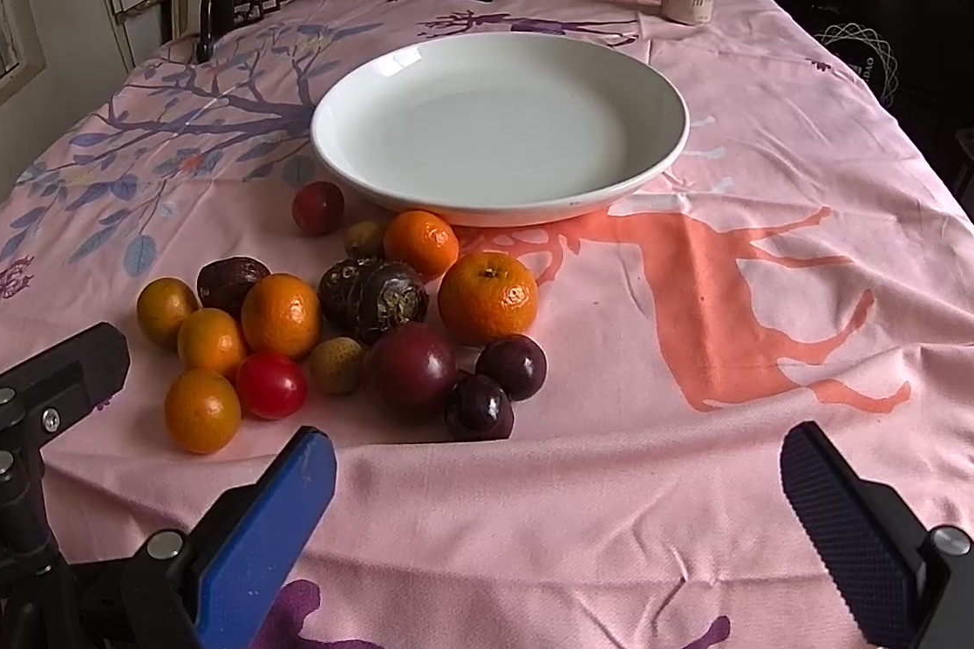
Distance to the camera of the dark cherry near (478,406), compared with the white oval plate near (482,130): closer.
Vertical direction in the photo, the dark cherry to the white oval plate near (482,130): up.
